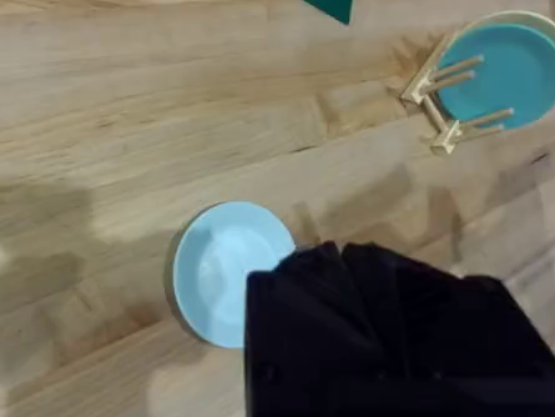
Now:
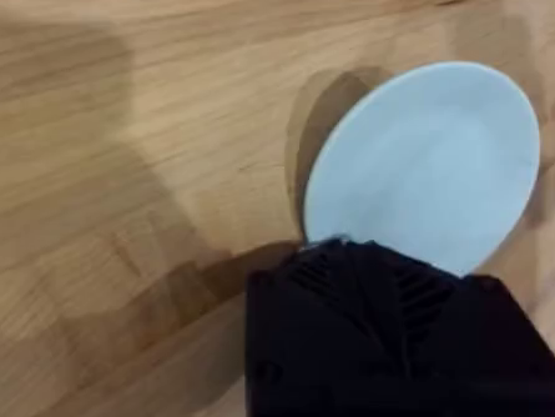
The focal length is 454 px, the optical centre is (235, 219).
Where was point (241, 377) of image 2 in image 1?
[156, 374]
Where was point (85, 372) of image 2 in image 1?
[62, 359]
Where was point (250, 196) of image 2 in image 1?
[157, 270]
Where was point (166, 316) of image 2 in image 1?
[107, 333]
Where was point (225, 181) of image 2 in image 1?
[141, 262]
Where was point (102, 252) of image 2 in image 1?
[72, 298]
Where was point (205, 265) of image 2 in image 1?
[130, 307]
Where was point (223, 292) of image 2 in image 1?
[142, 322]
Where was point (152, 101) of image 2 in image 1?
[99, 225]
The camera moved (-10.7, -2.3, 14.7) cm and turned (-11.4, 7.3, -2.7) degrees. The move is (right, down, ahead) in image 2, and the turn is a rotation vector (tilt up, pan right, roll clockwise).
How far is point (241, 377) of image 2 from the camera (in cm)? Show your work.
Match in image 1: (156, 374)
Lens distortion: small
Corrected for the turn = (156, 374) rotated by (11.4, -7.3, 2.7) degrees = (95, 276)
Shift in x = 95 - 241 = -146 px
Pixels from centre = 95 - 235 = -140 px
Depth = (focal length * move right - pixels from centre * move ahead) / shift = (454 * (-10.7) - (-140) * 14.7) / (-146) = (-4857.8 - (-2058)) / (-146) = -2799.8 / (-146) = 19.2 cm
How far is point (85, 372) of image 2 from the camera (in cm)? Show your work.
Match in image 1: (62, 359)
Lens distortion: small
Corrected for the turn = (62, 359) rotated by (11.4, -7.3, 2.7) degrees = (-4, 260)
Shift in y = 260 - 372 = -112 px
Pixels from centre = 260 - 219 = 41 px
Depth = (focal length * move down - pixels from centre * move ahead) / shift = (454 * (-2.3) - 41 * 14.7) / (-112) = (-1044.2 - 602.7) / (-112) = -1646.9 / (-112) = 14.7 cm
